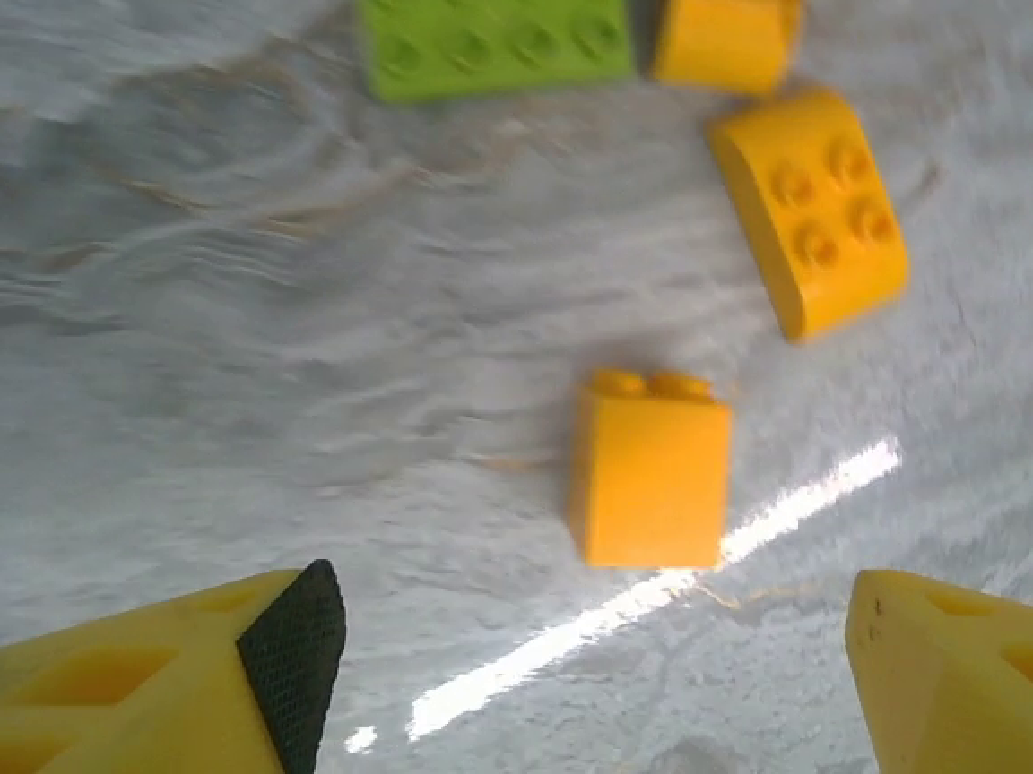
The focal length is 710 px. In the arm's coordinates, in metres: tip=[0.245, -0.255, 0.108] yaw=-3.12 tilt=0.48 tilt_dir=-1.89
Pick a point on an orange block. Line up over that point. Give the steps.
Orange block: pixel (651, 470)
Going straight down, the gripper lands at: (528, 479)
Offset right in the image ≈ 0.025 m
Offset up in the image ≈ 0.007 m
Image right, in the arm's axes = (cos(yaw), sin(yaw)) = (cos(-3.12), sin(-3.12)) = (-1.000, -0.022)
Image up, in the arm's axes = (-sin(yaw), cos(yaw)) = (0.022, -1.000)
Move = offset right · image right + offset up · image up = 0.025 · (-1.000, -0.022) + 0.007 · (0.022, -1.000) = (-0.025, -0.008) m
Goal = tip + move = (0.245, -0.255) + (-0.025, -0.008) = (0.220, -0.263) m
Length of the move = √((-0.025)² + (-0.008)²) = 0.026 m
Lined up before the move (within 0.02 m)? 0.026 ≥ 0.02, so no
